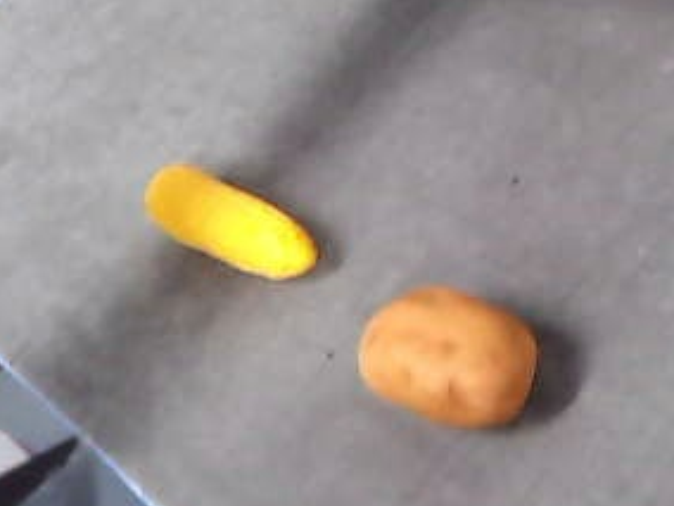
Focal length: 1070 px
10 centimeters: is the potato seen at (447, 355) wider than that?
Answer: No.
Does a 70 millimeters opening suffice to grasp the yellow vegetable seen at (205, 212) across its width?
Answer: Yes.
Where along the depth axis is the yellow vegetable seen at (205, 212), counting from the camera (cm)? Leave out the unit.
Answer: 61.8
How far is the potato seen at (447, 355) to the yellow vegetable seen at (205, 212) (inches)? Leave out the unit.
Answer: 8.2
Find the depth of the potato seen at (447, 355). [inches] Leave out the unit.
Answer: 18.9
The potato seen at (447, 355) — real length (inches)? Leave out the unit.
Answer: 3.4
